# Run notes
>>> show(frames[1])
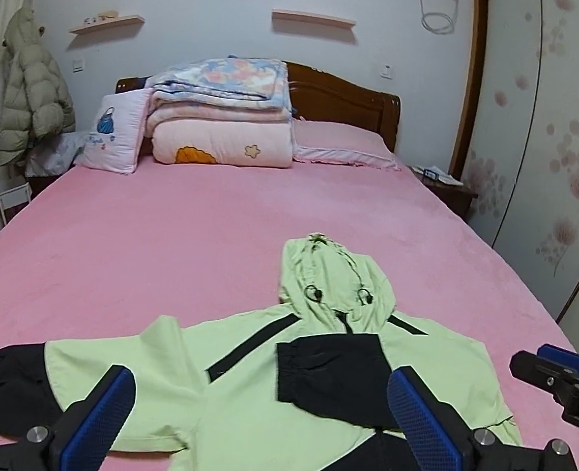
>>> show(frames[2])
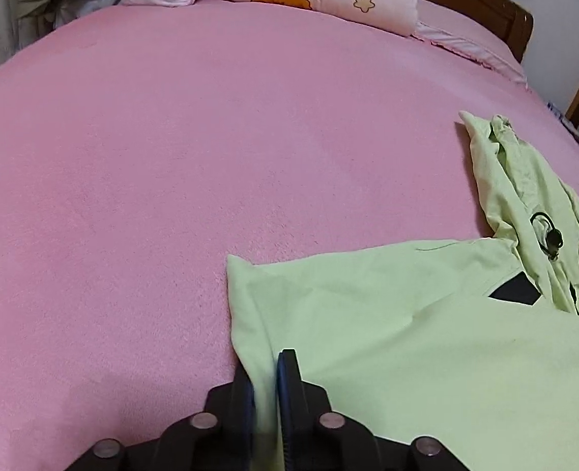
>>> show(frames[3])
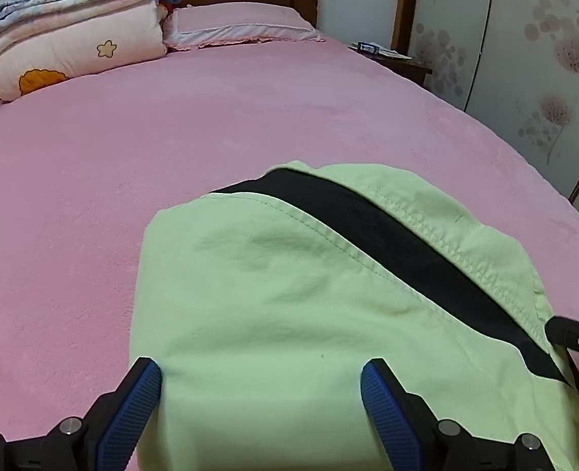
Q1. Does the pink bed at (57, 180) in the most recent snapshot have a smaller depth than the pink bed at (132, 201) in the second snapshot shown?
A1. nope

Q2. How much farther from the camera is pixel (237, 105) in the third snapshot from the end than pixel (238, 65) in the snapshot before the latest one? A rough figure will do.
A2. 0.9 metres

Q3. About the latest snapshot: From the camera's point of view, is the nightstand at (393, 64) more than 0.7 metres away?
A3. yep

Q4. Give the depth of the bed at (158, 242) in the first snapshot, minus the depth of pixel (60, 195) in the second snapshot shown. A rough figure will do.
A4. 0.6 metres

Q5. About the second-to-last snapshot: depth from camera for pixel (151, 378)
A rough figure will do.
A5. about 0.1 metres

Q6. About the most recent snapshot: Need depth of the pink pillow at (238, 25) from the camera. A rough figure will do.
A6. about 1.0 metres

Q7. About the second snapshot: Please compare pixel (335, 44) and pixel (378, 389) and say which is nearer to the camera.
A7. pixel (378, 389)

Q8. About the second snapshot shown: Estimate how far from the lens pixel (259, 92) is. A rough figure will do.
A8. about 0.3 metres

